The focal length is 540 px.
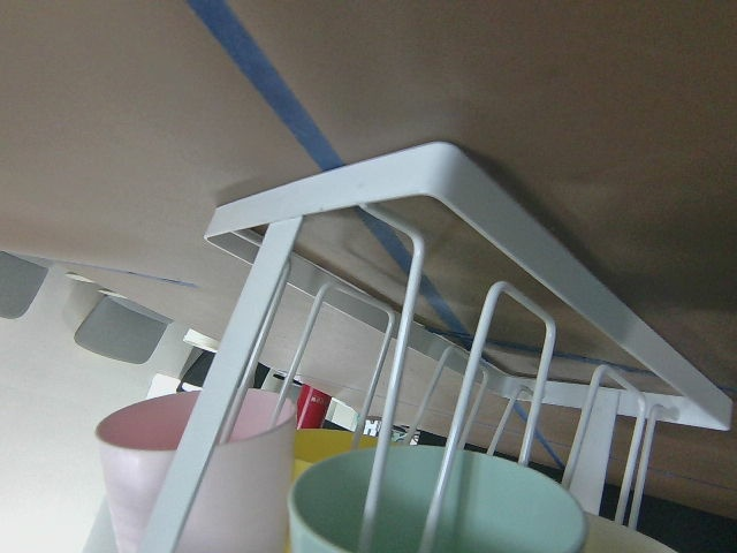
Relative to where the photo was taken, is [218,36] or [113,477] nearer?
[218,36]

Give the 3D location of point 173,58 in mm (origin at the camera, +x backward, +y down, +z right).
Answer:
(-134, -55, -49)

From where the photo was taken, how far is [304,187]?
17.1 cm

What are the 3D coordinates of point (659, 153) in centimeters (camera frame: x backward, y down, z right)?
(-11.2, -2.6, 6.1)

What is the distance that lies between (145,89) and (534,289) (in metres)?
0.148

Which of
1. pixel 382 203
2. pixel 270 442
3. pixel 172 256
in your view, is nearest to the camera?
pixel 382 203

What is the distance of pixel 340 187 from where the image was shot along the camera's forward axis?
0.154m

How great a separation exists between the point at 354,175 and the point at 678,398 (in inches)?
8.83

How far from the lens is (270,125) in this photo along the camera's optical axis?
0.149m

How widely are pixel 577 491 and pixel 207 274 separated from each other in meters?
0.254

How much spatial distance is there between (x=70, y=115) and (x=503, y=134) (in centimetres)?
14.8

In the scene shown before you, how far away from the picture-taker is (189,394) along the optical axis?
257 millimetres

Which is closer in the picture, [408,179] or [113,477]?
[408,179]

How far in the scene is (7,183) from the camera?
289 mm

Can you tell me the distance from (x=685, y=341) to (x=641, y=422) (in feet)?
0.239

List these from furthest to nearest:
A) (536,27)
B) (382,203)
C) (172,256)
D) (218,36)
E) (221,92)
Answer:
(172,256) → (382,203) → (221,92) → (218,36) → (536,27)

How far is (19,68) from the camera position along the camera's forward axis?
0.535 ft

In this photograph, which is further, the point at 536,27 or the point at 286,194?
the point at 286,194

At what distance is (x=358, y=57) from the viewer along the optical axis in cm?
11.3

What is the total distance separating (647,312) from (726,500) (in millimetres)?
584

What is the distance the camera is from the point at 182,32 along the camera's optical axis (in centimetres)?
12.3

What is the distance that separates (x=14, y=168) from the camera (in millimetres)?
259

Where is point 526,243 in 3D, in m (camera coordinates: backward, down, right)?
(-0.149, -0.010, 0.044)
